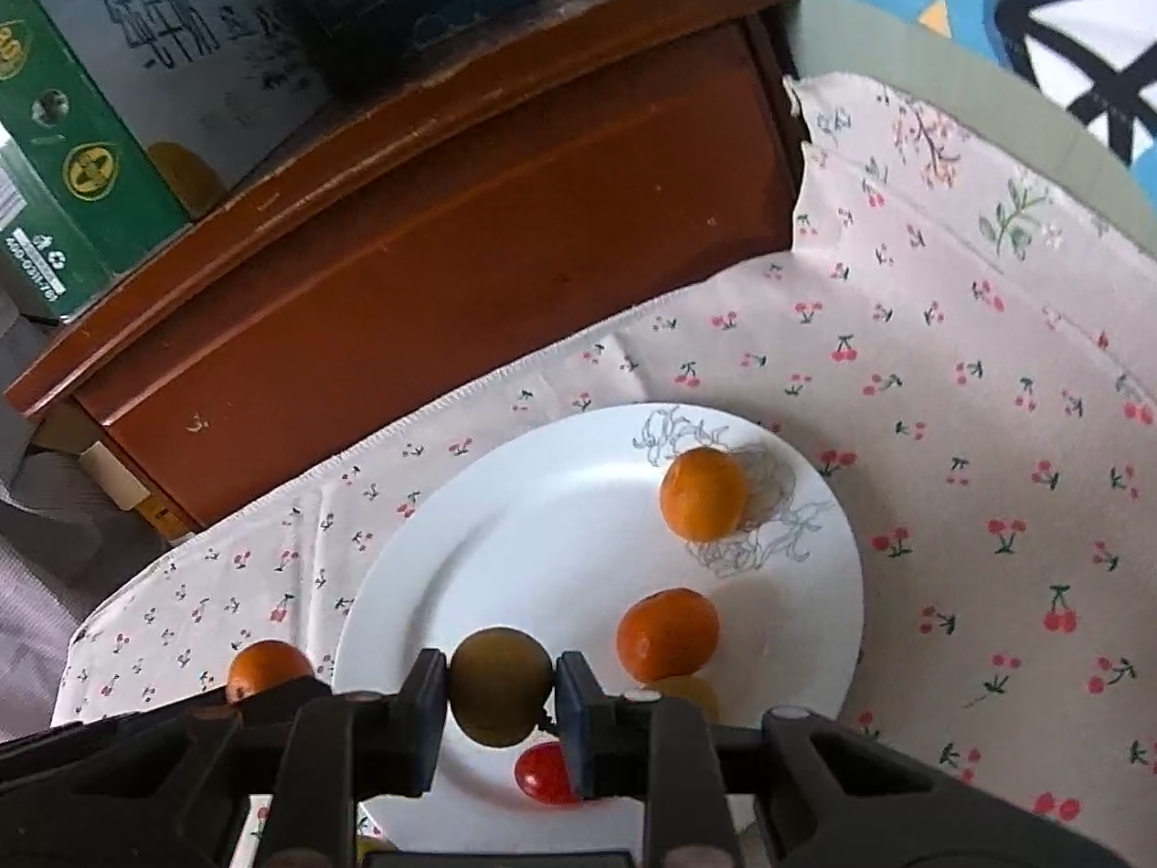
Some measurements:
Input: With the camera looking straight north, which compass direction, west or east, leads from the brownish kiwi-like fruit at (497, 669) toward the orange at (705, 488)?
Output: East.
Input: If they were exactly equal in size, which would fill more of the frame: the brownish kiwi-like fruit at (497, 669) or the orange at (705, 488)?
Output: The brownish kiwi-like fruit.
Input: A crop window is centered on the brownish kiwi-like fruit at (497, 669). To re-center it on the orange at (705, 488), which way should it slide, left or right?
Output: Right.
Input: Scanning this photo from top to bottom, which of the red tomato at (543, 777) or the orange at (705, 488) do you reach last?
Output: The red tomato.
